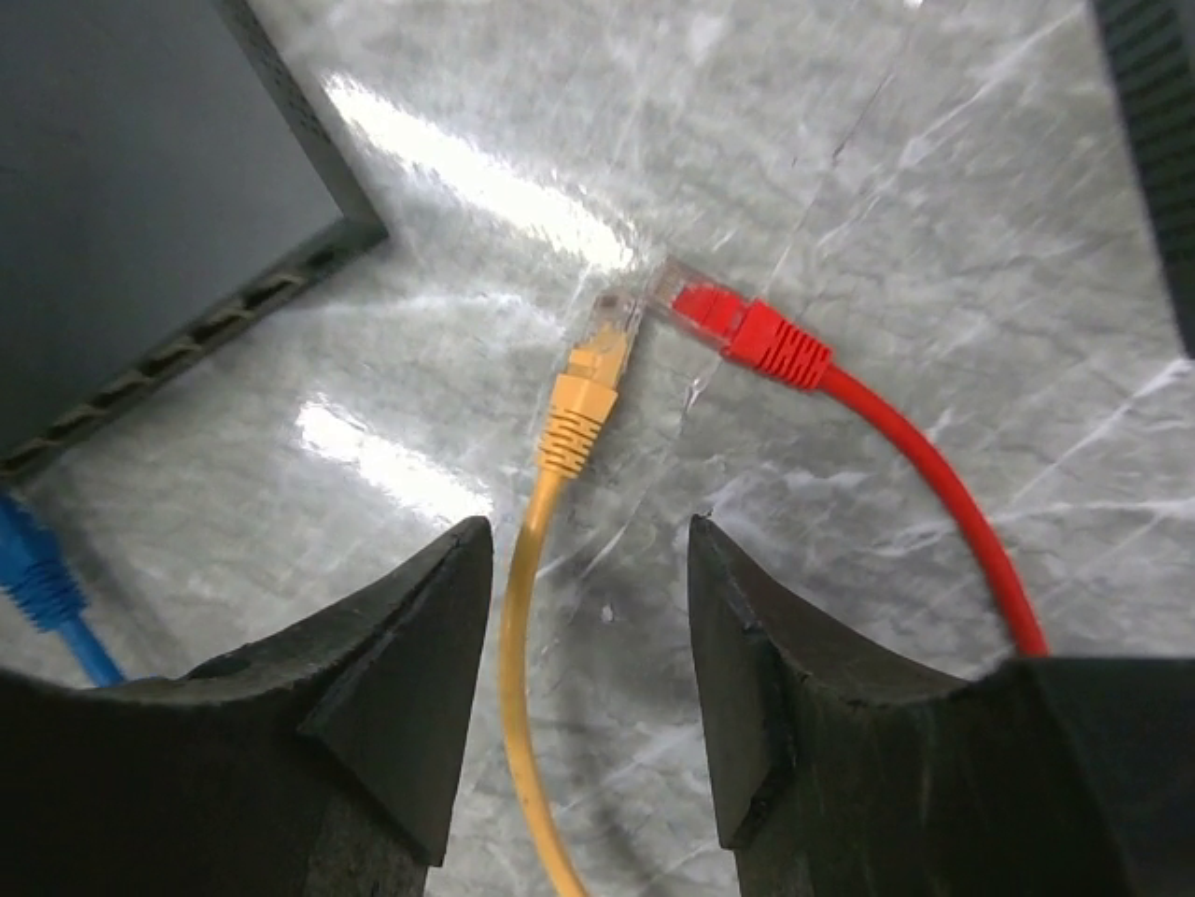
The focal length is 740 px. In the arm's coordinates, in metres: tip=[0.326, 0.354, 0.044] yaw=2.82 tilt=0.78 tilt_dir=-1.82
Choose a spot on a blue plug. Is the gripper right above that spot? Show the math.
Blue plug: at (40, 583)
Spot straight below the gripper: (600, 509)
Error right in the picture: about -0.131 m
Error up in the picture: about -0.016 m
Picture right, in the arm's axes = (cos(yaw), sin(yaw)) = (cos(2.82), sin(2.82)) = (-0.949, 0.316)
Picture up, in the arm's axes = (-sin(yaw), cos(yaw)) = (-0.316, -0.949)
Move = error right * picture right + error up * picture up = -0.131 * (-0.949, 0.316) + (-0.016) * (-0.316, -0.949) = (0.129, -0.026) m
Target = tip + move = (0.326, 0.354) + (0.129, -0.026) = (0.455, 0.328) m
Distance to move = sqrt(0.129^2 + (-0.026)^2) = 0.132 m
Lined up (within 0.02 m)? 0.132 >= 0.02, so no
